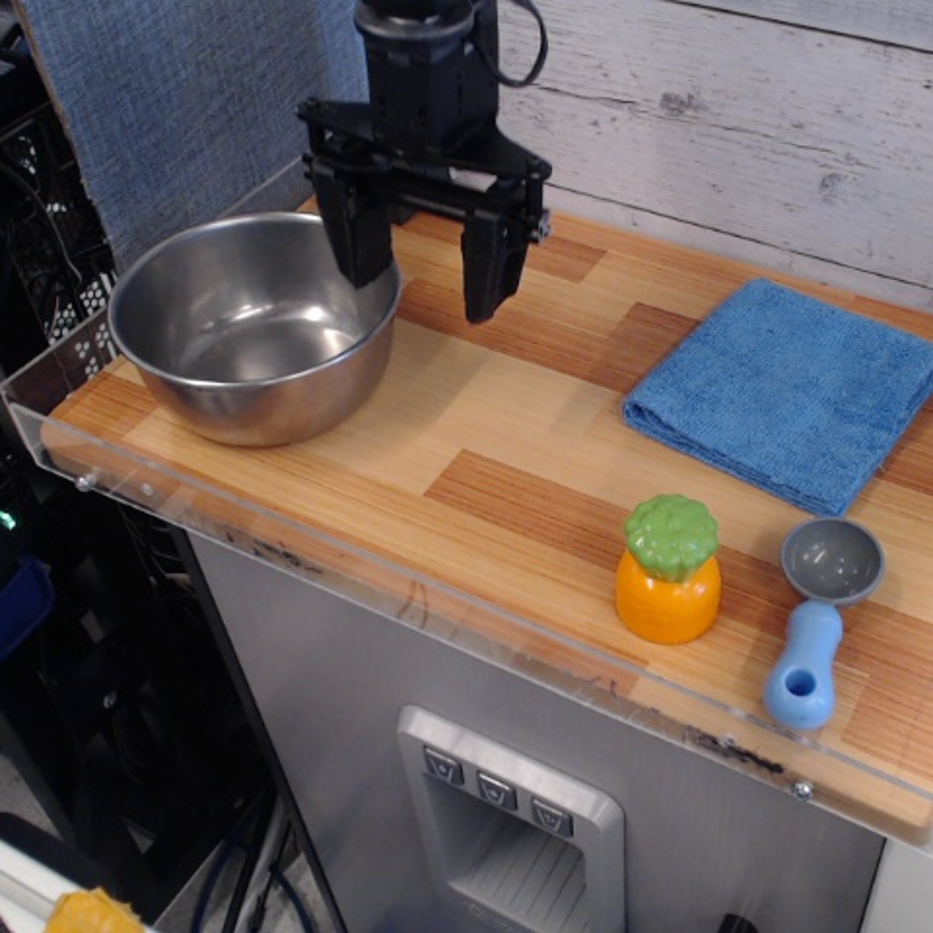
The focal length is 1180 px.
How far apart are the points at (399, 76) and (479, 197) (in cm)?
5.2
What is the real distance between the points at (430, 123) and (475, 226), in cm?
3.9
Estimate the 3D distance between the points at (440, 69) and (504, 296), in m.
0.095
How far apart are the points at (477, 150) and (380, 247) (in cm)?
7.6
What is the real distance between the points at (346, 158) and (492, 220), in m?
0.069
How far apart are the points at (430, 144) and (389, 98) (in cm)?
2.1
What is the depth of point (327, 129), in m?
0.437
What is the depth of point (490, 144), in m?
0.428
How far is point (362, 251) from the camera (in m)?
0.468
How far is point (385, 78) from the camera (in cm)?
40.8
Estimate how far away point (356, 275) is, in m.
0.470
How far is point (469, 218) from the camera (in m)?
0.424
